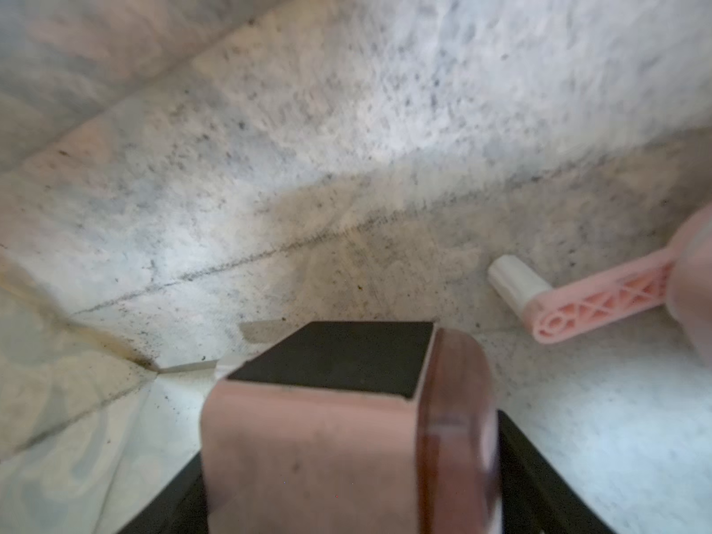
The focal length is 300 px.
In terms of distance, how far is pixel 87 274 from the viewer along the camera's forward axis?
11.2 cm

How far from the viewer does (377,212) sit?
0.091 m

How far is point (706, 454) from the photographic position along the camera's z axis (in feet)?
0.293

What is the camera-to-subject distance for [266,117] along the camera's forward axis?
0.269ft

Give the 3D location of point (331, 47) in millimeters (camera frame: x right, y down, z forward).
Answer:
(-6, -50, 73)

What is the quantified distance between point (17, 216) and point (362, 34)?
0.127 metres

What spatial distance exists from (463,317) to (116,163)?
0.121m

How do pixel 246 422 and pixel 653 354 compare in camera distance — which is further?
pixel 653 354

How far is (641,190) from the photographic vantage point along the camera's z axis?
3.06 inches

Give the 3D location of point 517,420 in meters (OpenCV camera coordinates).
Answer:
(0.056, 0.050, 0.105)

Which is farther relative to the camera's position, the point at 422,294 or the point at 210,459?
the point at 422,294

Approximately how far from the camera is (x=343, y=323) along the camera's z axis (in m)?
0.108

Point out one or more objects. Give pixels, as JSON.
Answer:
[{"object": "pink sharpener", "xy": [309, 443]}]

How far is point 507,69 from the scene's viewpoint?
7.0 cm

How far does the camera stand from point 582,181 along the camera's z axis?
0.260 feet

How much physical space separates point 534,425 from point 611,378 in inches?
1.09

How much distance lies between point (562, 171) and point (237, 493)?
0.108 meters
